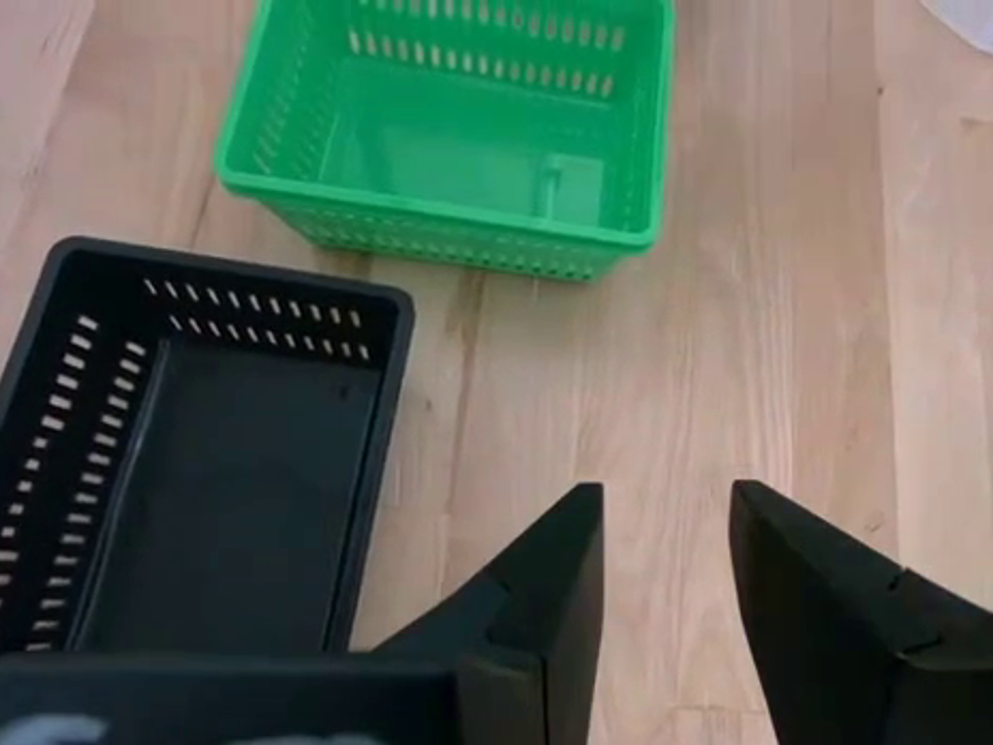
- the black basket at (189, 472) offset left or right: left by 16.1 centimeters
